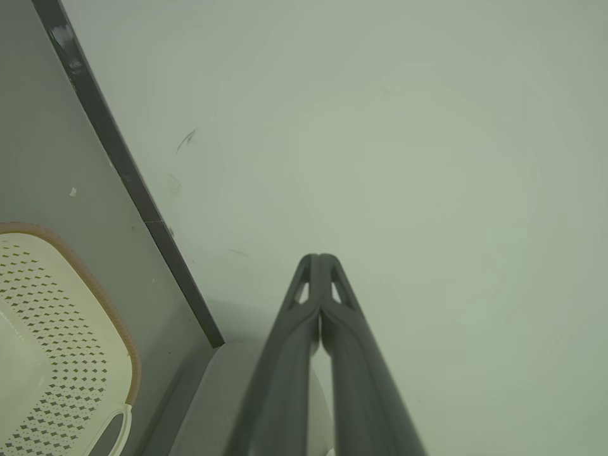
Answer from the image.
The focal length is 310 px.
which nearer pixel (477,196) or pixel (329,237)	pixel (477,196)
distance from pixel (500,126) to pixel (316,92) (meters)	0.21
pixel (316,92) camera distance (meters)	0.35
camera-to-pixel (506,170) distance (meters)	0.35
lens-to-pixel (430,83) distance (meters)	0.32
